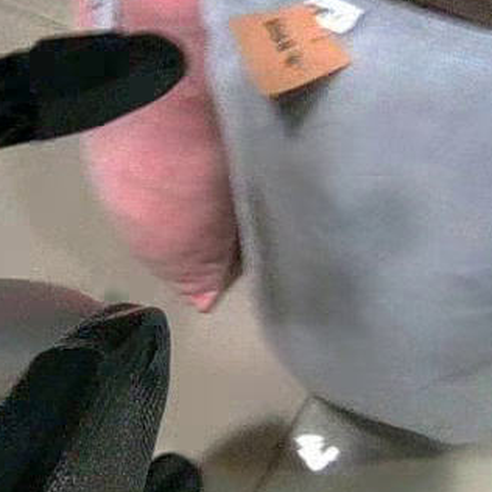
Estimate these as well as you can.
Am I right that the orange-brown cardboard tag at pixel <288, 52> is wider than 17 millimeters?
yes
